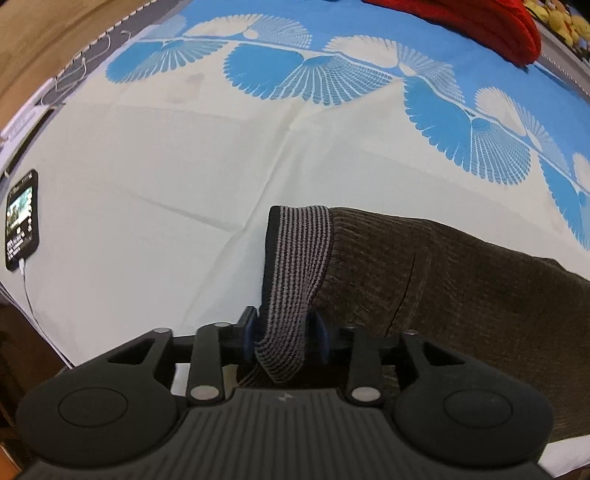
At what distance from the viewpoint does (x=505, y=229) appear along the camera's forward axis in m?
0.27

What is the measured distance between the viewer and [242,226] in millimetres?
264

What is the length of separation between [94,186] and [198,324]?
0.23 metres

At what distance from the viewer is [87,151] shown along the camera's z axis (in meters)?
0.31

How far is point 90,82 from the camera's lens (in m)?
0.38

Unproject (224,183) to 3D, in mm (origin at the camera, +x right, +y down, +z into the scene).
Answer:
(-70, -70, 282)

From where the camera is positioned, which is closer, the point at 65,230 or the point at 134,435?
the point at 134,435

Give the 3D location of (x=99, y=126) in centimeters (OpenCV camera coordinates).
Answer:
(-30.0, -19.3, 32.4)

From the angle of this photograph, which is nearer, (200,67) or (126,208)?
(126,208)

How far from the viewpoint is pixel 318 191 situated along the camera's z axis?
280 millimetres

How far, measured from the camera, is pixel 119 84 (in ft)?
1.19

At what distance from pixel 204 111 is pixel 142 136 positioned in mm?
93

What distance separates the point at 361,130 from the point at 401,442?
0.34m

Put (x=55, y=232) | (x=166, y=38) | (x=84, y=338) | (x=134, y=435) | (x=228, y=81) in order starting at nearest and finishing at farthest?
(x=134, y=435) < (x=84, y=338) < (x=55, y=232) < (x=228, y=81) < (x=166, y=38)

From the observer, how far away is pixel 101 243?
0.26 metres

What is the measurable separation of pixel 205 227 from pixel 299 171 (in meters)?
0.12

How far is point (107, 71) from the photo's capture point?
0.39 meters

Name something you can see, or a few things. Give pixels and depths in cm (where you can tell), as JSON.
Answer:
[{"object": "glowing phone screen", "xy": [21, 217]}, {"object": "cream bedsheet", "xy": [147, 177], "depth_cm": 28.7}]
